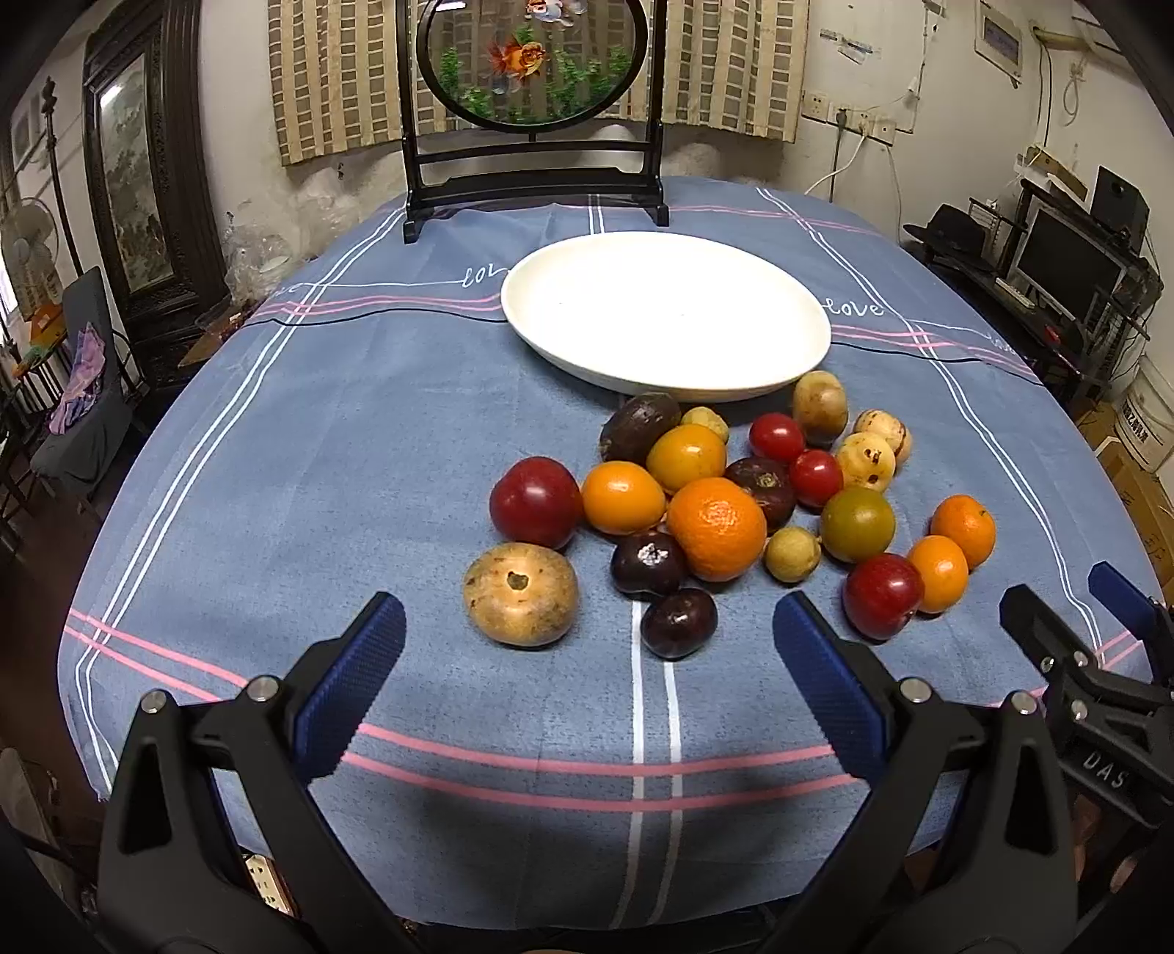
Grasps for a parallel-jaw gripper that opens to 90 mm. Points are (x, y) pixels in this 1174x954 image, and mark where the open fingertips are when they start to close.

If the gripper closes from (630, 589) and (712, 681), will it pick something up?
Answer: Yes

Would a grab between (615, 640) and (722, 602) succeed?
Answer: Yes

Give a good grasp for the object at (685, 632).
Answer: [[654, 585], [697, 680]]

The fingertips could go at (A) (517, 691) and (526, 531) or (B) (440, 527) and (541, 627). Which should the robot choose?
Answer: A

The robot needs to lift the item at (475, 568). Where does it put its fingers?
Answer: [[448, 625], [601, 584]]

